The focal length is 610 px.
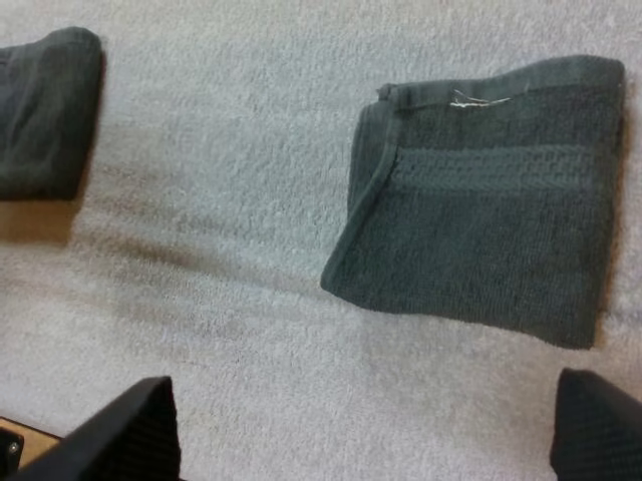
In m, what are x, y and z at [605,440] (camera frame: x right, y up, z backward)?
(0.040, -0.027, -0.089)

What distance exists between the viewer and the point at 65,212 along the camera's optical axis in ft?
1.721

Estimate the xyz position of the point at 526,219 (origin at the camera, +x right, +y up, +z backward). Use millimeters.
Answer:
(106, 16, -330)

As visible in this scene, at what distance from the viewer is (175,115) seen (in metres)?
0.478

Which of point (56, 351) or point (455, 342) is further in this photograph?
point (56, 351)

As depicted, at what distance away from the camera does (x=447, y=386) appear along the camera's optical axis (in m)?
0.344

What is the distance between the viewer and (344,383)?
0.374m

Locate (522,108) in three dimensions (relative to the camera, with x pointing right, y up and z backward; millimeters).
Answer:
(106, 77, -336)

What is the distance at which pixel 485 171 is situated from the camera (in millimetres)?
344

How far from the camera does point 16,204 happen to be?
0.559 metres

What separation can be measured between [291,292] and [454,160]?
0.134 metres

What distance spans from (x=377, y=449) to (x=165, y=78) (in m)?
0.329

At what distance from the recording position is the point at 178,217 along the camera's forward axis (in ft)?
1.509

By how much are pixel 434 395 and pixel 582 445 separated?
256 millimetres

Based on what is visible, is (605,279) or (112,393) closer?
(605,279)

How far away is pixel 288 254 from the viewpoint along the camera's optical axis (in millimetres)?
404

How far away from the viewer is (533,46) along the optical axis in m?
0.342

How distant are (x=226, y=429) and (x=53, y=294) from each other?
0.689 feet

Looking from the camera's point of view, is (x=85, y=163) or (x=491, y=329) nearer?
(x=491, y=329)

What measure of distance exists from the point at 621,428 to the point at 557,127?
0.271m
